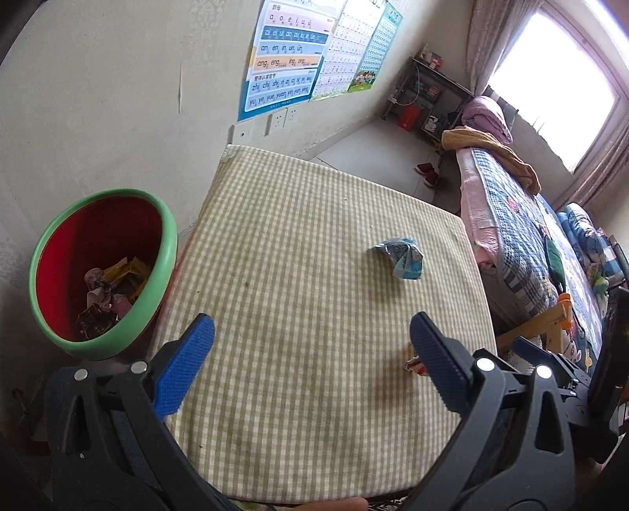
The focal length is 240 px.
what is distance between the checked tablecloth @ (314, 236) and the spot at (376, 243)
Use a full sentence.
The checked tablecloth @ (314, 236) and the spot at (376, 243) sit about 10.6 centimetres from each other.
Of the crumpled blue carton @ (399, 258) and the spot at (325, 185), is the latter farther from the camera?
yes
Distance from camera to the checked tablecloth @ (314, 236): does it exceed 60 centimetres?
no
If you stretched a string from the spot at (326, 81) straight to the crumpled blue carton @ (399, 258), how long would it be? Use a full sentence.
Between the spot at (326, 81) and the crumpled blue carton @ (399, 258), the distance is 85.5 centimetres.
